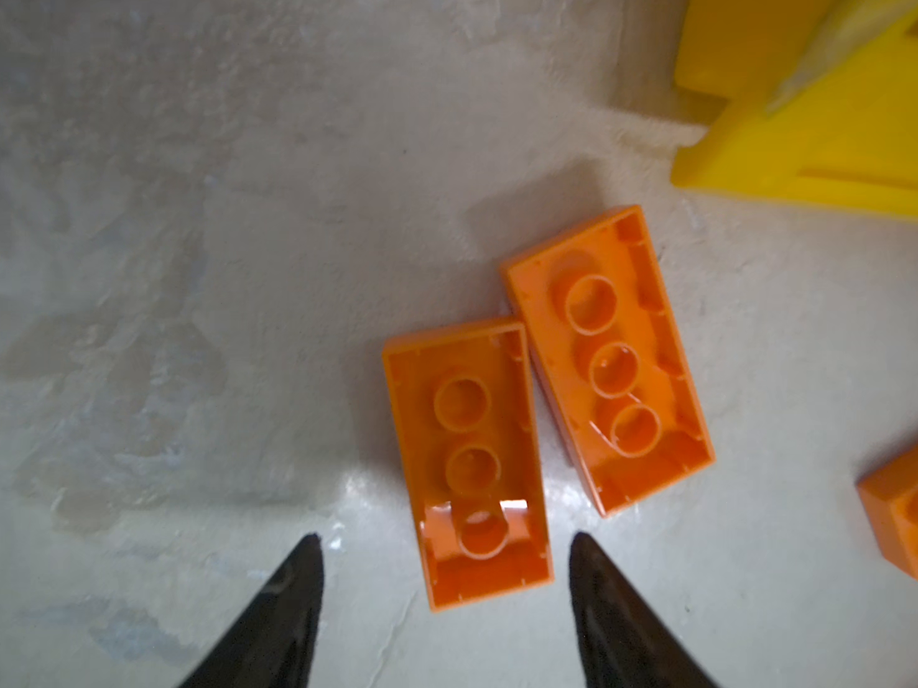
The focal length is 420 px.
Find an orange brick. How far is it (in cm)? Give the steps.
Position in the image: (586, 285)
Edges: (567, 232), (663, 487)
Size in the image = sqrt((663 - 567)^2 + (487 - 232)^2) = 272 px
Physical size: about 6.5 cm
Distance from the camera = focal length * physical size / size in the image = 420 * 6.5 / 272 = 10.0 cm
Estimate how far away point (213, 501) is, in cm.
10.6
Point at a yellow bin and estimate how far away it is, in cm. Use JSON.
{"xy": [885, 65], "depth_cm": 5.8}
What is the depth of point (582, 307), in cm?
9.6
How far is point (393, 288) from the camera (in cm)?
10.1
